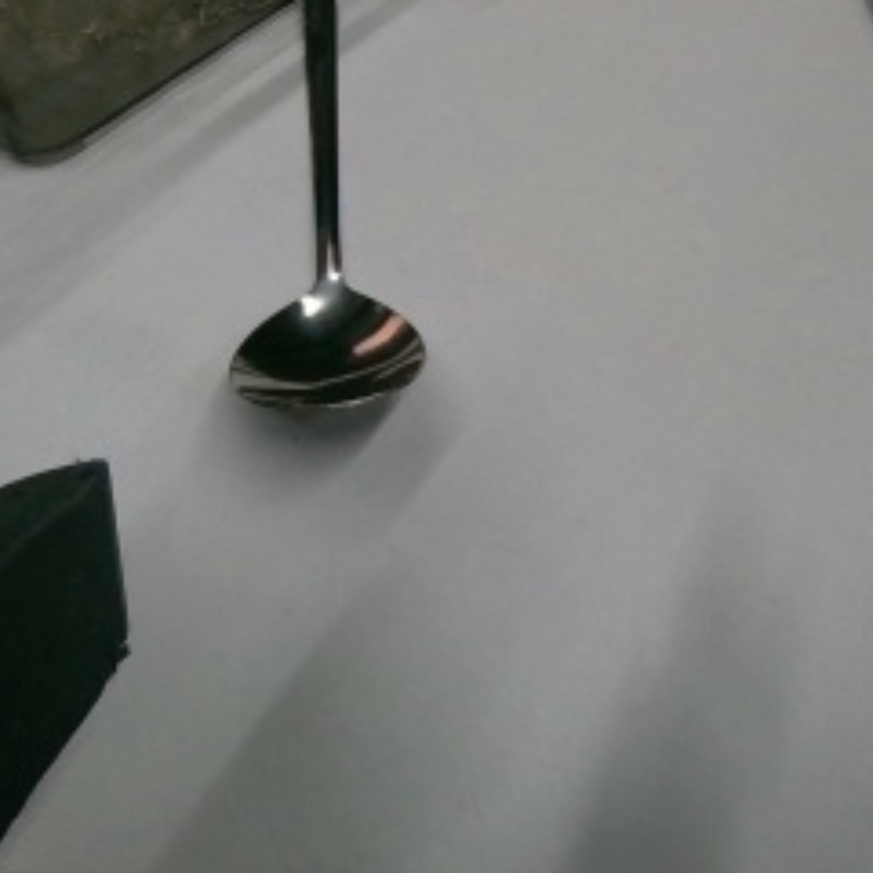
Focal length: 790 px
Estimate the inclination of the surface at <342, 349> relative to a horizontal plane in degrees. 11°.
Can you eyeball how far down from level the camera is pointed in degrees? 54°.
